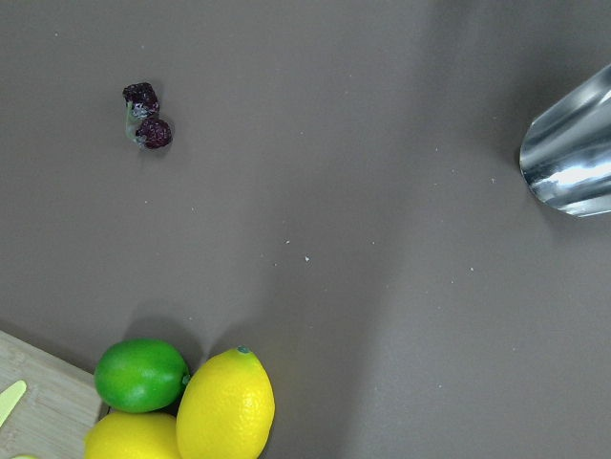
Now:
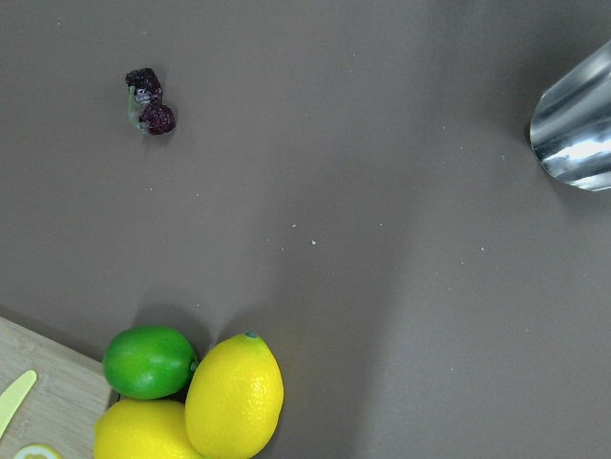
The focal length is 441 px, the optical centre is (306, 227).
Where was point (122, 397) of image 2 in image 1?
[113, 410]
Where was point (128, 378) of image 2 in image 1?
[119, 391]
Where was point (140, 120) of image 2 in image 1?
[137, 134]
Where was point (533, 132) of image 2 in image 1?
[522, 157]
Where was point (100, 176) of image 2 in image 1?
[95, 188]
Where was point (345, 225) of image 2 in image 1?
[338, 242]
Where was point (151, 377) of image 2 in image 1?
[142, 391]
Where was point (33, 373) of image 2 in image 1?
[23, 383]
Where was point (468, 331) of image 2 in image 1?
[457, 349]
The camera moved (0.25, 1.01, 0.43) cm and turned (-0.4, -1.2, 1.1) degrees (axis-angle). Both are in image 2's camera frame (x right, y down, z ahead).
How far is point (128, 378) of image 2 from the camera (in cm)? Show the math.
Match in image 1: (119, 391)
Lens distortion: small
With the camera's turn undone = (119, 391) rotated by (0.4, 1.2, -1.1) degrees = (133, 390)
Parallax in y = 390 - 378 = 12 px
Pixels from centre = 390 - 227 = 163 px
Depth = (focal length × move down - pixels from centre × move ahead) / parallax = (441 × 1.01 - 163 × 0.43) / 12 = (445.41 - 70.09) / 12 = 375.32 / 12 = 31.3 cm
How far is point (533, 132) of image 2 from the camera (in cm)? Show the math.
Match in image 1: (522, 157)
Lens distortion: small
With the camera's turn undone = (522, 157) rotated by (0.4, 1.2, -1.1) degrees = (532, 149)
Parallax in y = 149 - 132 = 17 px
Pixels from centre = 149 - 227 = -78 px
Depth = (focal length × move down - pixels from centre × move ahead) / parallax = (441 × 1.01 - (-78) × 0.43) / 17 = (445.41 - (-33.54)) / 17 = 478.95 / 17 = 28.2 cm
